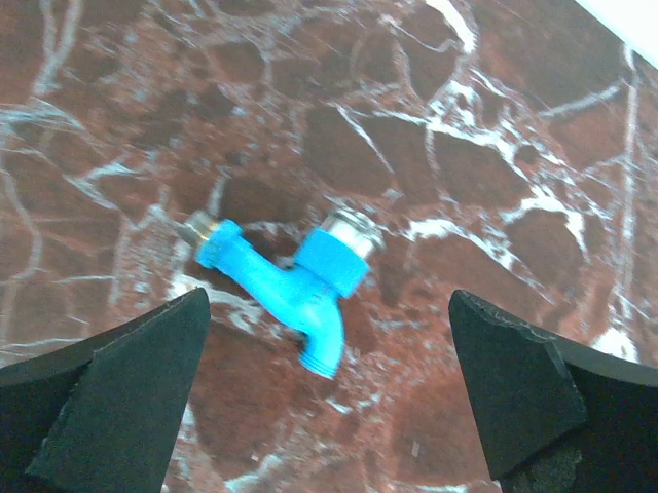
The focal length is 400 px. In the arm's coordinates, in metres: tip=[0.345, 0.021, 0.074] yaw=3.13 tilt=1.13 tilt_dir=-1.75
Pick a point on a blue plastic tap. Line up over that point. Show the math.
Blue plastic tap: pixel (300, 295)
Where the gripper would land: (281, 307)
Gap right in the picture ≈ 0.009 m
Gap up in the picture ≈ 0.006 m
Picture right, in the arm's axes = (cos(yaw), sin(yaw)) = (cos(3.13), sin(3.13)) = (-1.000, 0.012)
Picture up, in the arm's axes = (-sin(yaw), cos(yaw)) = (-0.012, -1.000)
Move = gap right · picture right + gap up · picture up = 0.009 · (-1.000, 0.012) + 0.006 · (-0.012, -1.000) = (-0.009, -0.006) m
Goal = tip + move = (0.345, 0.021) + (-0.009, -0.006) = (0.336, 0.015) m
Length of the move = √((-0.009)² + (-0.006)²) = 0.011 m
Lined up already (within 0.02 m)? 0.011 < 0.02, so yes
